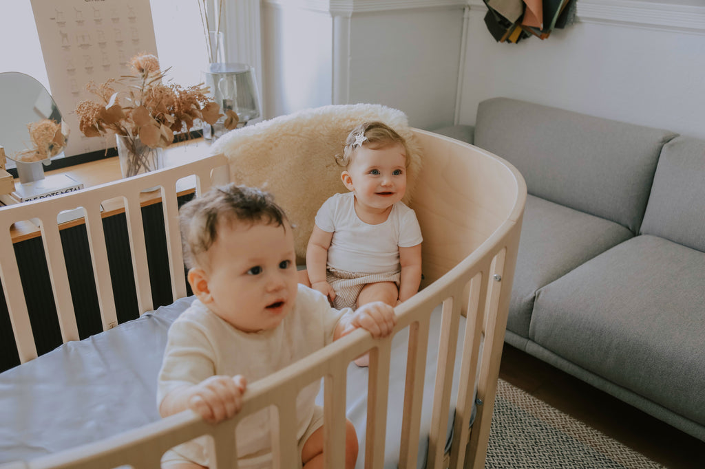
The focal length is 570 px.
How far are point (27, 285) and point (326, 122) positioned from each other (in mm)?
855

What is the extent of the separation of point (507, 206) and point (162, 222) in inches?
39.3

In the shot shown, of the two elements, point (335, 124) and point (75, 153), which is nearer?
point (335, 124)

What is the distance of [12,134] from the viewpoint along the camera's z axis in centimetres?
154

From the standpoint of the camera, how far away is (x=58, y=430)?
0.99 metres

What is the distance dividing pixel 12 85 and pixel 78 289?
0.58 metres

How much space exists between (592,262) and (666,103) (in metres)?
0.74

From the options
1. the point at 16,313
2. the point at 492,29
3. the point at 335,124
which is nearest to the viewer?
the point at 16,313

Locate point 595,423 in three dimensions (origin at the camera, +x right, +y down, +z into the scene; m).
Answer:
(0.71, 0.55, 1.66)

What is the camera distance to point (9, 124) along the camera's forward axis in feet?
5.02

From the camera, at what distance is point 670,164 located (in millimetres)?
1850

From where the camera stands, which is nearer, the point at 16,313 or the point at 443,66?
the point at 16,313

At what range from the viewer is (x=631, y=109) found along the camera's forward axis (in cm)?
213

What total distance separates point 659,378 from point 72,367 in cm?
135

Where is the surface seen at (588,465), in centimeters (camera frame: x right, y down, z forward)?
(62, 61, 150)

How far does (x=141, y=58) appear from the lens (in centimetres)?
152

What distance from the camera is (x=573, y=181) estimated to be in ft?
6.72

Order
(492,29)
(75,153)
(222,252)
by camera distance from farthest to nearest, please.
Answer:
1. (492,29)
2. (75,153)
3. (222,252)

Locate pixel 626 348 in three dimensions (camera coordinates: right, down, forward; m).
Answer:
(0.70, 0.29, 1.45)

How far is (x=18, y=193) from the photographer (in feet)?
4.84

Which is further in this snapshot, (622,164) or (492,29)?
(492,29)

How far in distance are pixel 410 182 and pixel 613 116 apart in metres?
1.17

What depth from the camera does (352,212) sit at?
1403mm
